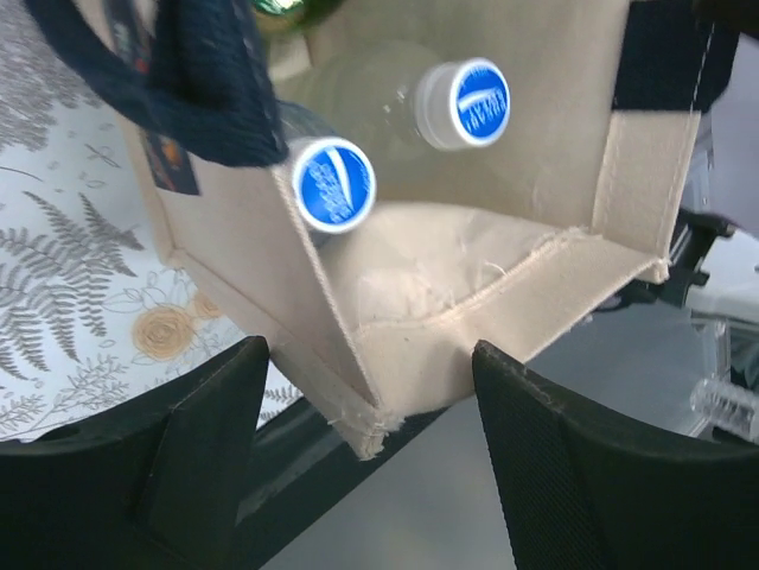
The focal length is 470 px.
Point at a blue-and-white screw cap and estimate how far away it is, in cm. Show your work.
Position in the image: (463, 101)
Endpoints: (415, 110), (510, 98)
Size in the image = √((510 − 415)² + (110 − 98)²) = 96 px
Physical size ≈ 3.5 cm
Distance = focal length × physical size ÷ size in the image = 470 × 3.5 ÷ 96 = 17.1 cm
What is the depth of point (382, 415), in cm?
11.8
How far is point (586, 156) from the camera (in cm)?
17.4
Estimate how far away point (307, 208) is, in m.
0.141
